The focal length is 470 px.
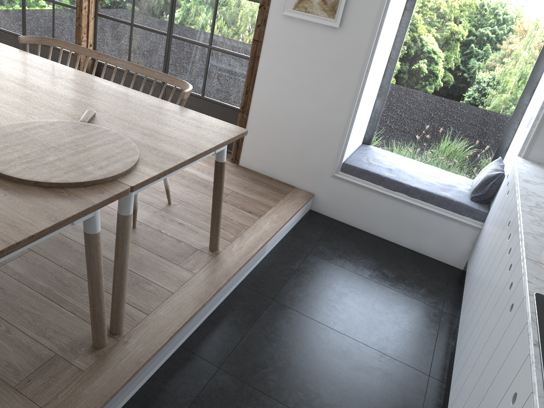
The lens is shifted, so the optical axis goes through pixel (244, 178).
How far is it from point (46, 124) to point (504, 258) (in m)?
2.09

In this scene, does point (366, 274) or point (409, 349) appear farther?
point (366, 274)

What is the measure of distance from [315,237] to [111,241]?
4.75 feet

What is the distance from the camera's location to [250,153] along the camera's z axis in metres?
3.83

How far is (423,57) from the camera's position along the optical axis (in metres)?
3.56

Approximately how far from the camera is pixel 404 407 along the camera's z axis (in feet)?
7.02

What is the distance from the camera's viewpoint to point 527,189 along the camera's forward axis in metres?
2.41

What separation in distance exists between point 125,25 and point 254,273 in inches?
103

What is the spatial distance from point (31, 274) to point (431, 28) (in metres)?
3.12

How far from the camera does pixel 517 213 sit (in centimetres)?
219

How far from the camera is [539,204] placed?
2256mm

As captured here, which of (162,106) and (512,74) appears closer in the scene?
(162,106)

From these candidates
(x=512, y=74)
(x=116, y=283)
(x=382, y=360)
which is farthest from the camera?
(x=512, y=74)

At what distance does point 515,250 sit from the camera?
1.94m

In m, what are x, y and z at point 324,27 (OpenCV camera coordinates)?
(0.55, -1.04, 3.24)

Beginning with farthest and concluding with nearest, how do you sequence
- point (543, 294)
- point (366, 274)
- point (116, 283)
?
point (366, 274)
point (116, 283)
point (543, 294)

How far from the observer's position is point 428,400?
220 cm

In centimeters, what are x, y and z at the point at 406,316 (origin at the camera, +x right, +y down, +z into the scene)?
(94, 80, 274)

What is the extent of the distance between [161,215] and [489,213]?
213cm

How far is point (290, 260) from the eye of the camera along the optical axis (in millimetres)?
3036

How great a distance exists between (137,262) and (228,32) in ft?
6.83

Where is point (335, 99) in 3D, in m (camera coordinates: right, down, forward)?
(0.65, -0.57, 3.36)

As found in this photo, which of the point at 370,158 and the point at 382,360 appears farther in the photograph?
the point at 370,158
